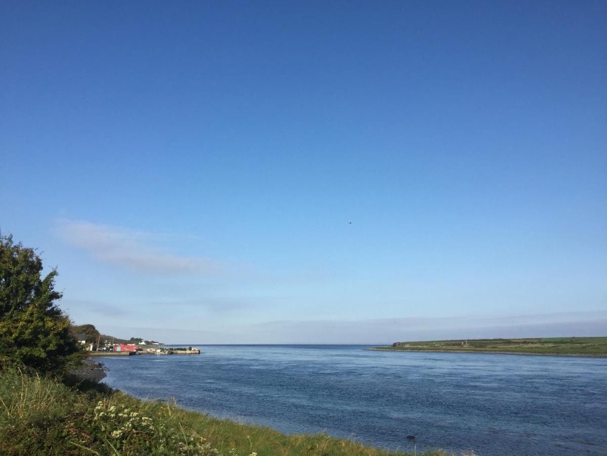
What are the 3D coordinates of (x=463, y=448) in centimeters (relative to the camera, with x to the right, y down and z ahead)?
(1053, 1450, 2658)

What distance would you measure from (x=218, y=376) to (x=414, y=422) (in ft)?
152

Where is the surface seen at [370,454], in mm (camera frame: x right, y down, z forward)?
(3261, 10990, 19609)

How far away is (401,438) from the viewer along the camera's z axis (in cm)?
2869

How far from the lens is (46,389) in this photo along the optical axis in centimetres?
883

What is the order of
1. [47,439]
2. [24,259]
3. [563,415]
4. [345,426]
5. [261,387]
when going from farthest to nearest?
1. [261,387]
2. [563,415]
3. [345,426]
4. [24,259]
5. [47,439]

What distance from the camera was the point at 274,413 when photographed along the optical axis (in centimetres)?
3644

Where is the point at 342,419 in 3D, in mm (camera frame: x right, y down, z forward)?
(3313, 16347, 34500)

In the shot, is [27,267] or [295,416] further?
[295,416]

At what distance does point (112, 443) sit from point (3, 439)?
1646 mm

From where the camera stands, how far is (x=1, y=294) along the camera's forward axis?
22547mm

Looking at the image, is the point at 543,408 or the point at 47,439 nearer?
the point at 47,439

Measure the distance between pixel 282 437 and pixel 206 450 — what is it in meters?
16.5

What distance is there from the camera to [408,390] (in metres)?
53.2

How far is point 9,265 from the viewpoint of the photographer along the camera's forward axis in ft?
76.4

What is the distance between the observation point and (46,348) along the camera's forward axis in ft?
75.2

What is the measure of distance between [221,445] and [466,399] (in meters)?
41.1

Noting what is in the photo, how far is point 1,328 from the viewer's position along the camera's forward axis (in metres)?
20.5

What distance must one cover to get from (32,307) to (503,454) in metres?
30.0

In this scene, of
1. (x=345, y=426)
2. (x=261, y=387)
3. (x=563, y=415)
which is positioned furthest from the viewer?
(x=261, y=387)

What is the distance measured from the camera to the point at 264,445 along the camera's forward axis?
19.5 m

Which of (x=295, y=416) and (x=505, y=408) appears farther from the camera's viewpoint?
(x=505, y=408)

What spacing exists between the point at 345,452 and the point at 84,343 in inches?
1016
